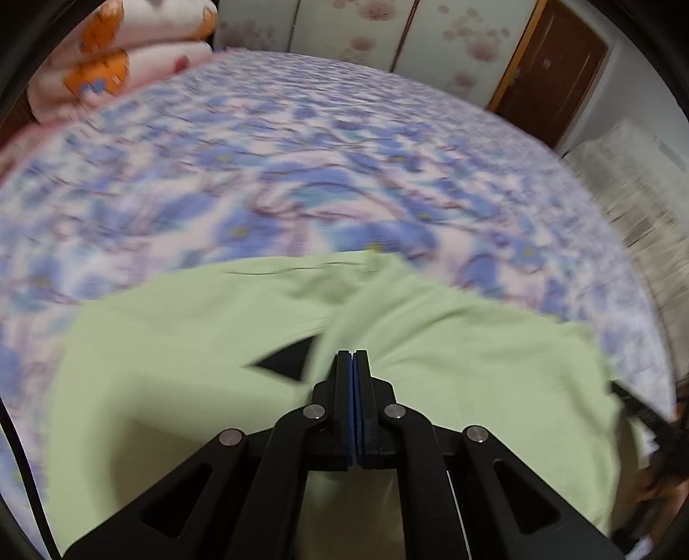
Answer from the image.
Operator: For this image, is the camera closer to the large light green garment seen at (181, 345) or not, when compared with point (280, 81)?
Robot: Yes
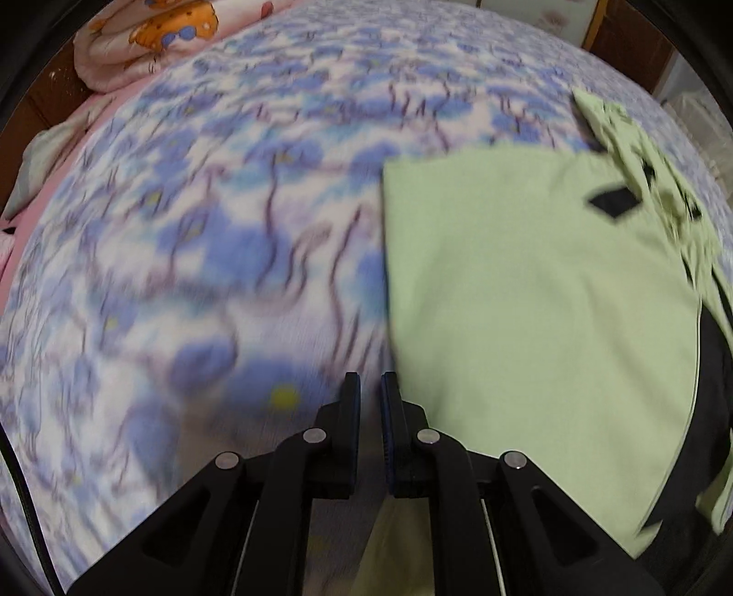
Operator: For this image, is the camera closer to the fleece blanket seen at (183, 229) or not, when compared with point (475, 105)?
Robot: Yes
